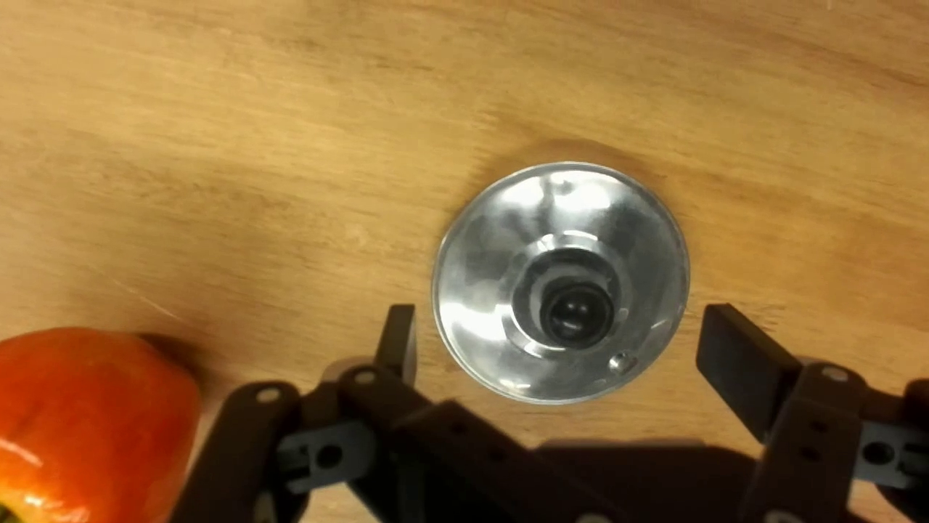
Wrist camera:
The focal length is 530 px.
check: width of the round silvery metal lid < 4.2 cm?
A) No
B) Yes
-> A)
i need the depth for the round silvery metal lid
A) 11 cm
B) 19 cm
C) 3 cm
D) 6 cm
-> B)
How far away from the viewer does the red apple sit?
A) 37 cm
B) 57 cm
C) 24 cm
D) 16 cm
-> D)
